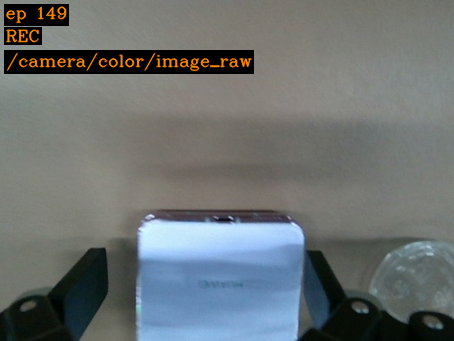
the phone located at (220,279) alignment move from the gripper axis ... Right 6 mm, down 3 mm.
